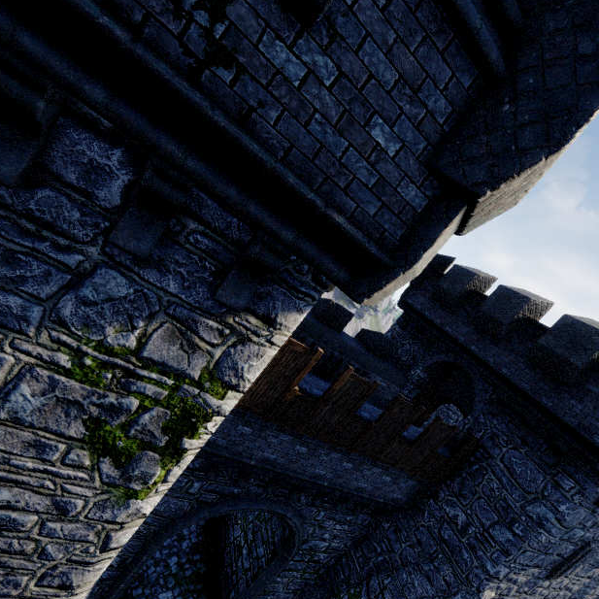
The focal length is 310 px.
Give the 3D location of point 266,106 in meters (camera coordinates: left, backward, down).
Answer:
(0.23, -2.23, -1.38)

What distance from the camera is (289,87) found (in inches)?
87.3

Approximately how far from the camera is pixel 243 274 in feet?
10.1

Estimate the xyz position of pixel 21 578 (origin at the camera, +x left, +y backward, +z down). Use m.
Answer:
(3.69, -4.18, 3.70)

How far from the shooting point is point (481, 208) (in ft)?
9.32

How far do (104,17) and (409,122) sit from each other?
7.05 ft

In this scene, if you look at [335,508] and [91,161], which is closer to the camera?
[91,161]

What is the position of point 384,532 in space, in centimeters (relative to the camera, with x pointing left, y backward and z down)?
(-324, -1168, 881)

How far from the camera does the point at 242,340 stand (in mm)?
3531

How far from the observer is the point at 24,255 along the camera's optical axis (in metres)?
2.66

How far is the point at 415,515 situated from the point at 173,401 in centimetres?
1150

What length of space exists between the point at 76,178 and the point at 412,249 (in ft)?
9.62

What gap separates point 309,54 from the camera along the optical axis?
7.11 feet

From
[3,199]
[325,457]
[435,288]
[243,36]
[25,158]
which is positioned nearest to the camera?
[243,36]

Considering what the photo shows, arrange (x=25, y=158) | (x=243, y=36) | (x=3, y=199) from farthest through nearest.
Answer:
(x=3, y=199) → (x=25, y=158) → (x=243, y=36)

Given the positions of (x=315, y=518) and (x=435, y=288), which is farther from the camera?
(x=435, y=288)

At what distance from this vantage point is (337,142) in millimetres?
2449

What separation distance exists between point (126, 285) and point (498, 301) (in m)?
12.5

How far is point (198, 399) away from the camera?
12.2 ft

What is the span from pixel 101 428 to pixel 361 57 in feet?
14.4

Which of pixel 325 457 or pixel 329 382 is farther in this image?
pixel 329 382

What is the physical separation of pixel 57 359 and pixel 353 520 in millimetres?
12482

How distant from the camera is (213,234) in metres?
2.98
